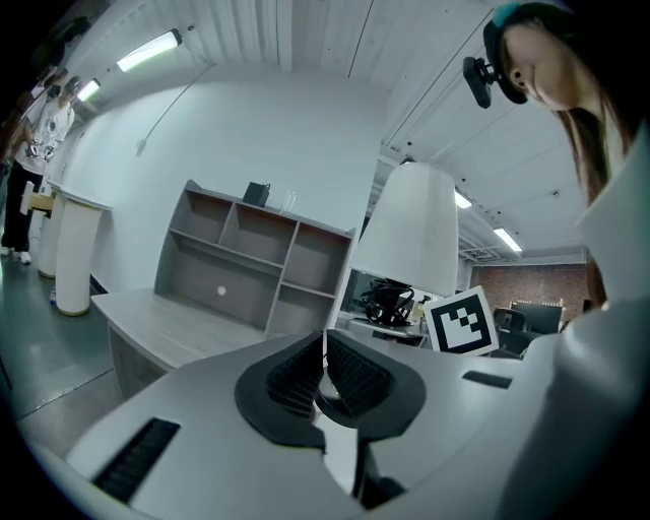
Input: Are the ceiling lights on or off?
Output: On
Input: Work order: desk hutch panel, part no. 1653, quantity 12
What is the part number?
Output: 1653
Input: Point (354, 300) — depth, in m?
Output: 3.521 meters.
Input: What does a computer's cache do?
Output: It keeps frequently used data close at hand so it can be accessed faster.
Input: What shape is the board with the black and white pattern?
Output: Square
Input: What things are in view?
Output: Gripper, desk with shelves, lampshade, marker board, people, ceiling lights
